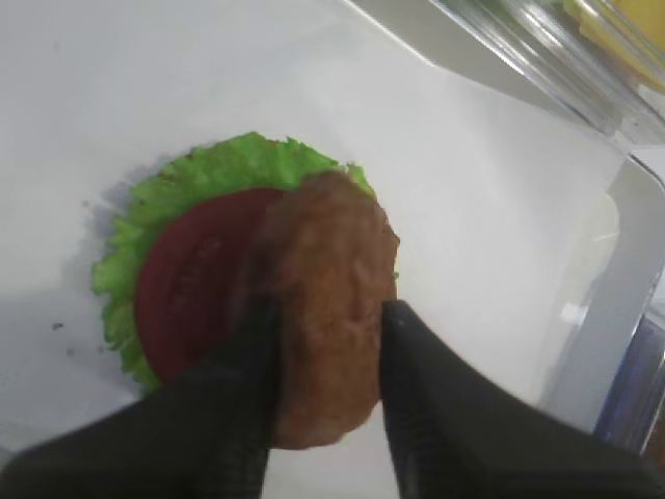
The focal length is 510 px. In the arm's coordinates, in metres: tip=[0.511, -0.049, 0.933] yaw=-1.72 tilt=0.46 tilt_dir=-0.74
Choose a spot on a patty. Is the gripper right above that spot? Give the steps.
Patty: at (327, 261)
Where the gripper would land: (333, 373)
Gap right in the image ≈ -0.001 m
Gap up in the image ≈ 0.026 m
Image right, in the arm's axes = (cos(yaw), sin(yaw)) = (cos(-1.72), sin(-1.72)) = (-0.149, -0.989)
Image up, in the arm's axes = (-sin(yaw), cos(yaw)) = (0.989, -0.149)
Move = gap right × image right + gap up × image up = -0.001 × (-0.149, -0.989) + 0.026 × (0.989, -0.149) = (0.026, -0.003) m
Goal = tip + move = (0.511, -0.049) + (0.026, -0.003) = (0.537, -0.052) m
Length of the move = √(0.026² + (-0.003)²) = 0.026 m
Lined up (within 0.02 m)? 0.026 ≥ 0.02, so no
